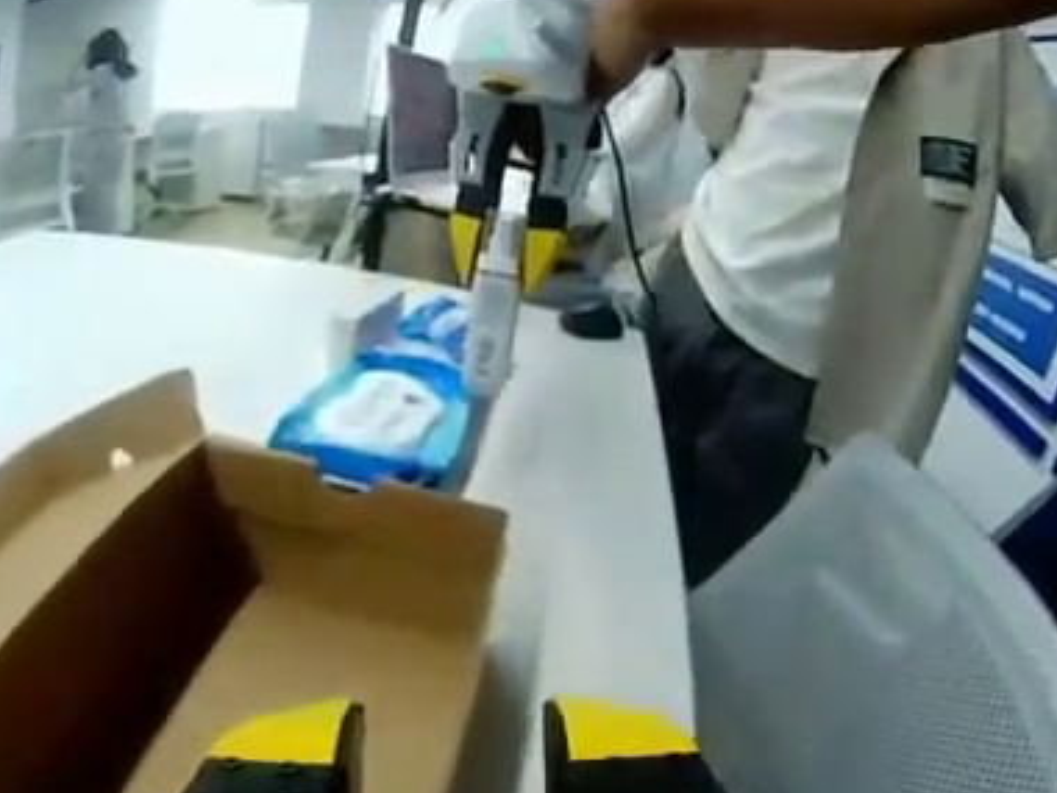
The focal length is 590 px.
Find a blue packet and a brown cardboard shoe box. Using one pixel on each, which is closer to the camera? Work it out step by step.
Blue packet: pixel (388, 418), depth ≈ 41.3 cm
Brown cardboard shoe box: pixel (18, 697), depth ≈ 15.2 cm
Depths: 15.2 < 41.3
Closer: brown cardboard shoe box
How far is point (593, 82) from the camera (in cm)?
30.0
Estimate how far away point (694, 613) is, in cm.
35.0
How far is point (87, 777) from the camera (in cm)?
18.2
